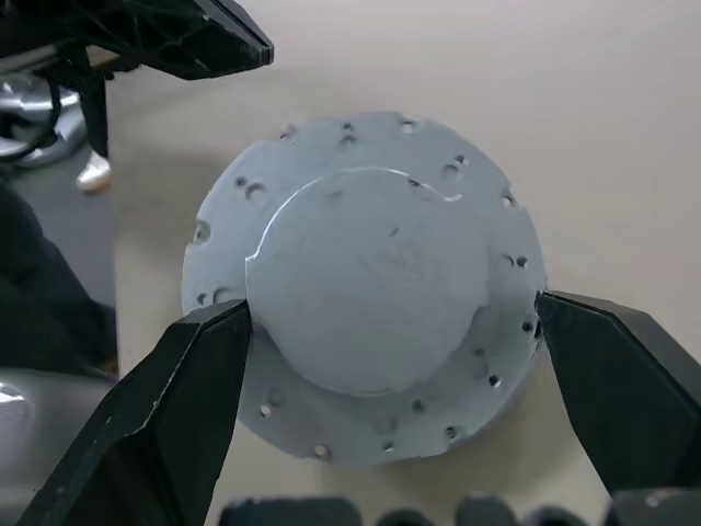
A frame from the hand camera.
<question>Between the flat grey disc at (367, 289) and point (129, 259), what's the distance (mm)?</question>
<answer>Around 151 mm.</answer>
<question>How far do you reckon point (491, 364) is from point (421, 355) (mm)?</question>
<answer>Around 17 mm.</answer>
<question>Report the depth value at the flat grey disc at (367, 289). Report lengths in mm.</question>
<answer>Around 93 mm.</answer>
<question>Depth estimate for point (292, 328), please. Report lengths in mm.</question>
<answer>Around 93 mm.</answer>
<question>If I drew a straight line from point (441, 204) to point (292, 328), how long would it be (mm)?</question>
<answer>Around 42 mm.</answer>
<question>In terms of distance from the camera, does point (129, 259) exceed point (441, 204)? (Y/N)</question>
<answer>Y.</answer>
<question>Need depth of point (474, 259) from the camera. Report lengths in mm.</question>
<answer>Around 94 mm.</answer>
